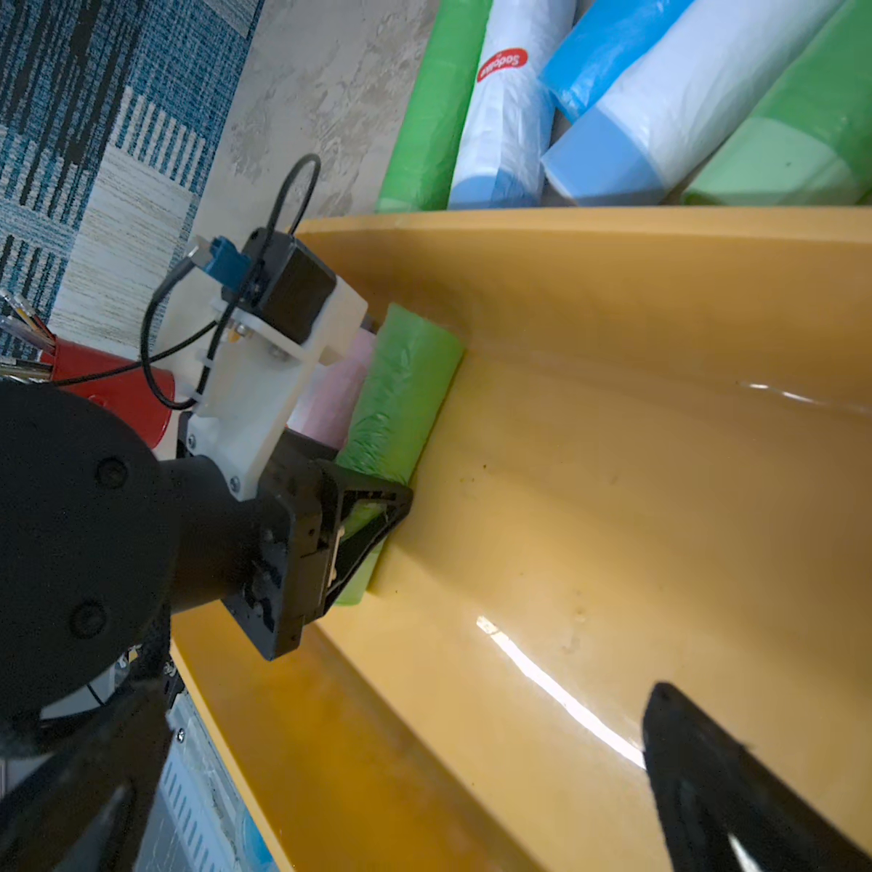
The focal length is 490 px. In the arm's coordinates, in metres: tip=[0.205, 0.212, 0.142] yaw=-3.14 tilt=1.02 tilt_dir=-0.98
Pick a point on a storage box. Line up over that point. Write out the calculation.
Storage box: pixel (697, 453)
Spot straight below the gripper: (635, 664)
Offset right in the image: about 0.033 m
Offset up in the image: about 0.071 m
Image right, in the arm's axes = (cos(yaw), sin(yaw)) = (cos(-3.14), sin(-3.14)) = (-1.000, -0.002)
Image up, in the arm's axes = (-sin(yaw), cos(yaw)) = (0.002, -1.000)
Move = offset right * image right + offset up * image up = 0.033 * (-1.000, -0.002) + 0.071 * (0.002, -1.000) = (-0.033, -0.071) m
Target = tip + move = (0.205, 0.212) + (-0.033, -0.071) = (0.172, 0.141) m
Distance to move = sqrt((-0.033)^2 + (-0.071)^2) = 0.078 m
Lined up before moving (within 0.02 m)? 0.078 >= 0.02, so no
